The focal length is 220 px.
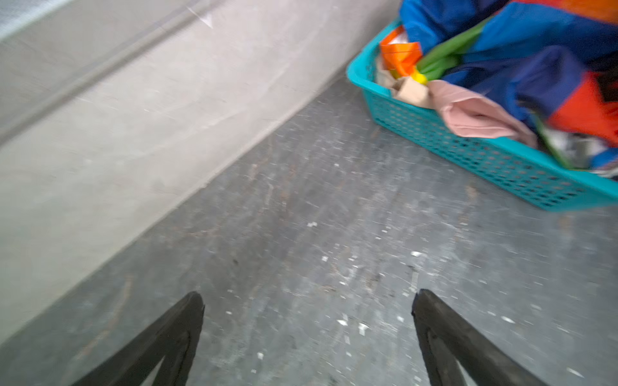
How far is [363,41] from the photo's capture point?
1.659 feet

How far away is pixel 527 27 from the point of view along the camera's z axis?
222 millimetres

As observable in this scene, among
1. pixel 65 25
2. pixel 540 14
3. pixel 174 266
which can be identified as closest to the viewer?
pixel 540 14

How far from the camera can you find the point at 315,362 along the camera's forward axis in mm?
257

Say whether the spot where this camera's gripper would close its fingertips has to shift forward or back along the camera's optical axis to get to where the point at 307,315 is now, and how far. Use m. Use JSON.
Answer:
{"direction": "forward", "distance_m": 0.188}

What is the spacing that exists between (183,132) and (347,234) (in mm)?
317

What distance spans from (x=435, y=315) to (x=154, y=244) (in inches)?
17.97

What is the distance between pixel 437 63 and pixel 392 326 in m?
0.322

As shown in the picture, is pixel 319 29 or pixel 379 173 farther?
pixel 319 29

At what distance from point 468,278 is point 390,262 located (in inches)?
3.48

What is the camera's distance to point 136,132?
330 mm

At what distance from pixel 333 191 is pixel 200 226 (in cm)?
24.5

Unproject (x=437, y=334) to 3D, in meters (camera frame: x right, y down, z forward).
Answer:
(0.046, 0.050, 0.077)

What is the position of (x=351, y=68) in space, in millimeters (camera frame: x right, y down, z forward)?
(65, -165, 329)

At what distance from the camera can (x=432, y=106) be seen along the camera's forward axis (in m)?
0.256

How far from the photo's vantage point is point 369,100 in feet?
1.151

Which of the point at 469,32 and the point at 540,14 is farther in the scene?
the point at 469,32

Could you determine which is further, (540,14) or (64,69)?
(64,69)

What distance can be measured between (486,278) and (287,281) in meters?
0.248

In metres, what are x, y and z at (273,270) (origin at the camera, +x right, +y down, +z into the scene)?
(-0.051, 0.119, 0.320)

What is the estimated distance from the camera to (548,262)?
24.9 centimetres

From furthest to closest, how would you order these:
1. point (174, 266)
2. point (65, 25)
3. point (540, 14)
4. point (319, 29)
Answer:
point (319, 29)
point (174, 266)
point (65, 25)
point (540, 14)

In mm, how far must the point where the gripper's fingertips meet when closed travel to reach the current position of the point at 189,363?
50

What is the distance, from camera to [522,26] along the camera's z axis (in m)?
0.224

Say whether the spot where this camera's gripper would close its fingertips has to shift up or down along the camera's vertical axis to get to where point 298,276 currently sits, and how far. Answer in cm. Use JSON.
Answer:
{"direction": "down", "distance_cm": 7.1}

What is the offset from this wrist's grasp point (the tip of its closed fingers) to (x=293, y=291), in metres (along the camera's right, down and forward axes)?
(-0.021, 0.088, 0.206)

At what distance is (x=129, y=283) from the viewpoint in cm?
36.6
